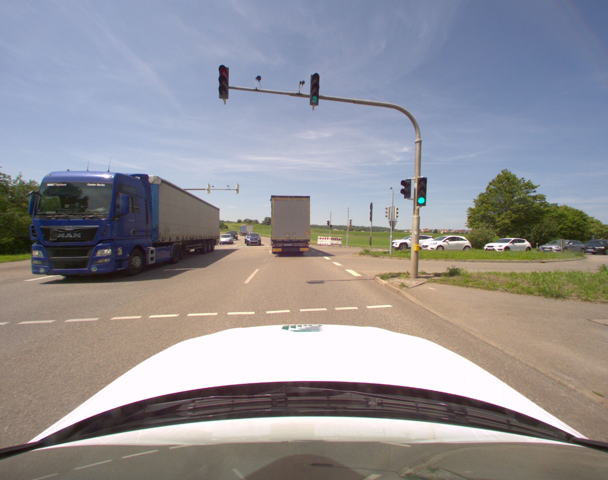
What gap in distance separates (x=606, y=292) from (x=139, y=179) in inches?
568

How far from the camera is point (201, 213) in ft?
56.7

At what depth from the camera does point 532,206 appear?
1381 inches

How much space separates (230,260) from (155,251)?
445cm

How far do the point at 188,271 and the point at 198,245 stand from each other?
7.43m

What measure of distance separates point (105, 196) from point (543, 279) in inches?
535

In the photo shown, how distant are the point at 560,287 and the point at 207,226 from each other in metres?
19.0

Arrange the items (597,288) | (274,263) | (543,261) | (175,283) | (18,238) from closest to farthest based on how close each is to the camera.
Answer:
(597,288) → (175,283) → (274,263) → (543,261) → (18,238)

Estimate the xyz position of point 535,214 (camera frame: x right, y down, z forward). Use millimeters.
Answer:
(30918, -3458, 33848)

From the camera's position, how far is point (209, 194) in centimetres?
2261

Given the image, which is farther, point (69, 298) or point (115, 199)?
point (115, 199)

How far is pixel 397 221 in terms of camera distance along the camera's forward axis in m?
17.0

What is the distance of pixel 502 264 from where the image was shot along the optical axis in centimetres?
1365

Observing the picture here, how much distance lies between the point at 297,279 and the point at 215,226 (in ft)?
51.9

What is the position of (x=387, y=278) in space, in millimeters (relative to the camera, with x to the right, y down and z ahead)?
(2507, 1149, 7652)

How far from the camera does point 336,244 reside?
3138 cm

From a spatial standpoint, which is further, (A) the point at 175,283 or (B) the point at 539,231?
(B) the point at 539,231

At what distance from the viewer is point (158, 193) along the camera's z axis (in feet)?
35.9

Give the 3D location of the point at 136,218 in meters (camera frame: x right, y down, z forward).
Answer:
(-6.26, -0.80, 9.08)

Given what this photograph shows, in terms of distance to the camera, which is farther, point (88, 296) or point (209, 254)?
point (209, 254)

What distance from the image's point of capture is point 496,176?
1401 inches

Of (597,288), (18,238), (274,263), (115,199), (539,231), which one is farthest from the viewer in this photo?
(539,231)

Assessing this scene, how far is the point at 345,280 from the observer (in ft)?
26.3
